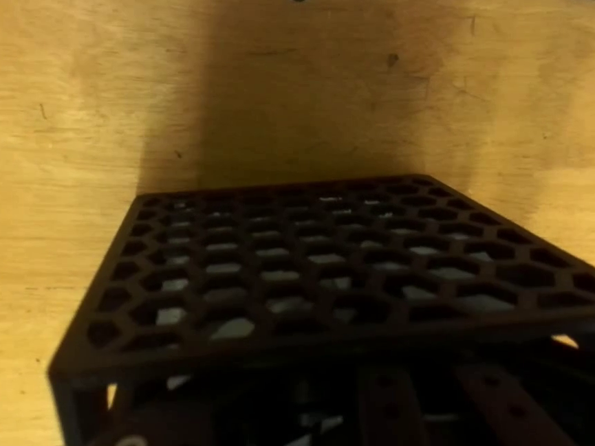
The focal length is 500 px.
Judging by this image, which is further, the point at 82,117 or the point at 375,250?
the point at 82,117

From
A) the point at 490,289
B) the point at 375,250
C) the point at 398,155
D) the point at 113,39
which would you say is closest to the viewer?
the point at 490,289

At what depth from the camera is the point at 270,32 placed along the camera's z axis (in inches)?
8.29

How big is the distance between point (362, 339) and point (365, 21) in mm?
157

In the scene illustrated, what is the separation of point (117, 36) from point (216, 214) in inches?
3.24

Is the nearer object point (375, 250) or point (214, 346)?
point (214, 346)

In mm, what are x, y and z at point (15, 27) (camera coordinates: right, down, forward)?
(-110, -76, 194)

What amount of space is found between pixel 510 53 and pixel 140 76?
0.16 meters

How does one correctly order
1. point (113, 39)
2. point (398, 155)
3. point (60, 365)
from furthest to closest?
point (398, 155) > point (113, 39) > point (60, 365)

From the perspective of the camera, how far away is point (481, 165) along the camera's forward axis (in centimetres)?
24.6

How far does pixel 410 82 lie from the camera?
0.23m

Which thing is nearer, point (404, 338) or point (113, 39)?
point (404, 338)

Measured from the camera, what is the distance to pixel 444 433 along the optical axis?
0.09 m

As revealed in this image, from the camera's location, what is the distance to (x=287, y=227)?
17.4cm

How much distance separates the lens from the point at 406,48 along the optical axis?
22.2cm

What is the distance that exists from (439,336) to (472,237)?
0.195 ft

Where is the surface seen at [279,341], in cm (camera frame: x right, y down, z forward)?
(-0.4, 2.5, 10.3)

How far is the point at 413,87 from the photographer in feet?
0.75

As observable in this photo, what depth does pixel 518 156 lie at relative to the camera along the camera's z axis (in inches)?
9.72

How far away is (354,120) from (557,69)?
0.10m

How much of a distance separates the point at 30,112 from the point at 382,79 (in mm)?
149

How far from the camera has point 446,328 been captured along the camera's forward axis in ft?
0.35

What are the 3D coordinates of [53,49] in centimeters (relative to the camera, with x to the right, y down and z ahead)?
(-9.7, -6.9, 19.9)
